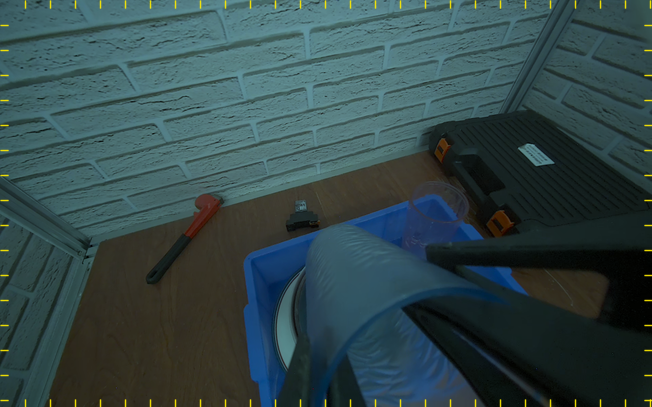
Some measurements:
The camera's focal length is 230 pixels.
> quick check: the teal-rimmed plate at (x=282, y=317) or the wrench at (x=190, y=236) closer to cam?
The teal-rimmed plate.
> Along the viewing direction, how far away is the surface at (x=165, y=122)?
About 17.6 inches.
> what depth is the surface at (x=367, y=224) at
About 16.1 inches.
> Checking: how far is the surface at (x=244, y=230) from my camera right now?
About 20.8 inches.
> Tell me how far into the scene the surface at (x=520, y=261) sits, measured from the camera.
About 3.4 inches.
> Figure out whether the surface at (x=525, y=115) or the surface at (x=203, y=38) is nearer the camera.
The surface at (x=203, y=38).
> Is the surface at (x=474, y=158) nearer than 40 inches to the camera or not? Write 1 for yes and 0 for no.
1
